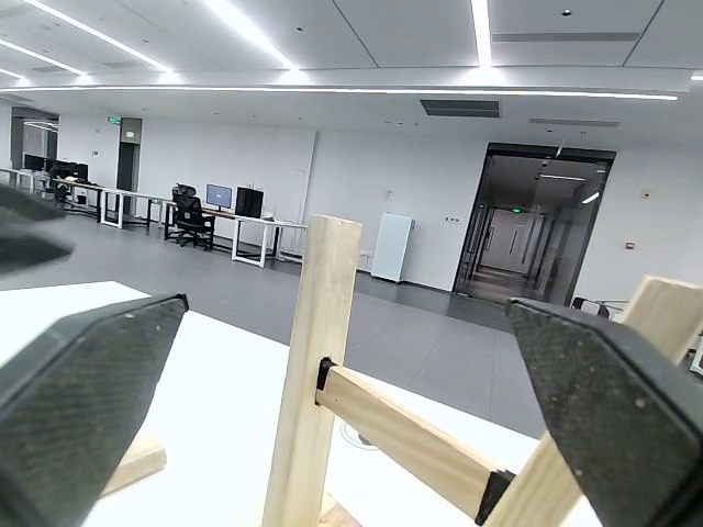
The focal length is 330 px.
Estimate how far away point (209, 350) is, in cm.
50.6
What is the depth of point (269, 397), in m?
0.41
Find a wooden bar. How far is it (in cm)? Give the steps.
Pixel: (428, 452)
Opposite edges: (324, 387), (483, 491)
Size in pixels = √((483 − 324)² + (491 − 387)²) = 190 px
Actual size ≈ 10.2 cm
Distance from the camera = focal length × actual size / size in pixels = 330 × 10.2 / 190 = 17.7 cm
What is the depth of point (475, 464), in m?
0.15
